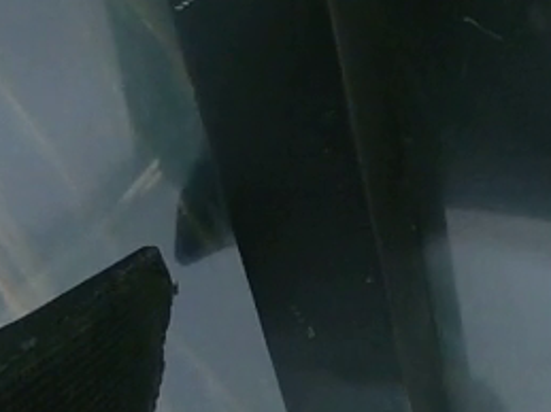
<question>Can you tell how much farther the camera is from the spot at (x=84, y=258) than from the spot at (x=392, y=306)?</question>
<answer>0.040 meters</answer>
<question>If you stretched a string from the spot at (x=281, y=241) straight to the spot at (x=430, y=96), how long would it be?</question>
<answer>0.031 meters</answer>
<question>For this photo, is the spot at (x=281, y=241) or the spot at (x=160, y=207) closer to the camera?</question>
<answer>the spot at (x=281, y=241)</answer>
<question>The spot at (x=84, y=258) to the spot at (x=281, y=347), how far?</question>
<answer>0.048 meters</answer>
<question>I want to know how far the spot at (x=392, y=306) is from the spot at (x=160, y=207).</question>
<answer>0.048 meters</answer>
